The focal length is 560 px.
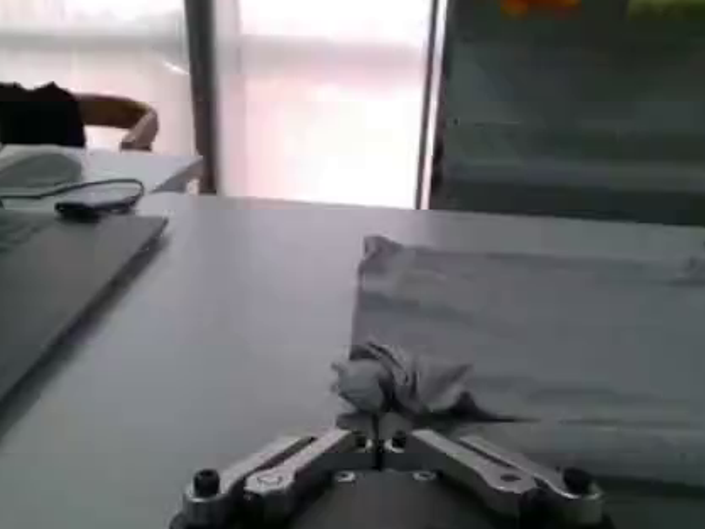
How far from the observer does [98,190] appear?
0.640 meters

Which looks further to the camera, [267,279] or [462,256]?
[462,256]

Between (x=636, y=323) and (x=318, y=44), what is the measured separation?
1.434 metres

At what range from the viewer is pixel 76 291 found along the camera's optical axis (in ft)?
1.238

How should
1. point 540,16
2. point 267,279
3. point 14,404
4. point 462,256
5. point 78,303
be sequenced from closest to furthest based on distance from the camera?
point 14,404, point 78,303, point 267,279, point 462,256, point 540,16

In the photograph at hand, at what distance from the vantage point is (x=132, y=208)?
58.5 centimetres

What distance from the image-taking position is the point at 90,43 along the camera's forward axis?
1.721 m

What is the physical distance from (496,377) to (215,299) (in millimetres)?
206

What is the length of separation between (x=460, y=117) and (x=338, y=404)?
1.264m

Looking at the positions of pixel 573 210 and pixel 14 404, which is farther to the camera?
pixel 573 210

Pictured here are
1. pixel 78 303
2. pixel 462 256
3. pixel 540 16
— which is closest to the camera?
pixel 78 303

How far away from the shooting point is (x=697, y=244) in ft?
1.784

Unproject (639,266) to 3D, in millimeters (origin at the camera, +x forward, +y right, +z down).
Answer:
(476, 243, 2)

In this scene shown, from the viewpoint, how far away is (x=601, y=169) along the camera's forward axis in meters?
1.097

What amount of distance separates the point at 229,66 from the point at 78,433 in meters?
1.578

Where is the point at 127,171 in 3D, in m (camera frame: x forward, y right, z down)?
(0.728, -0.295, -0.121)

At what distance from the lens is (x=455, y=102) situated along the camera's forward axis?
4.684ft

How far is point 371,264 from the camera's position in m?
0.461

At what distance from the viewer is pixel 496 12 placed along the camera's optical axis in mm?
1339

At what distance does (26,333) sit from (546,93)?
1349 mm

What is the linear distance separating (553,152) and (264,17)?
0.921 m

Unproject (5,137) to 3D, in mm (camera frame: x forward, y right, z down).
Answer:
(1493, -940, -343)

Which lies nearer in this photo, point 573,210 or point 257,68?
point 573,210
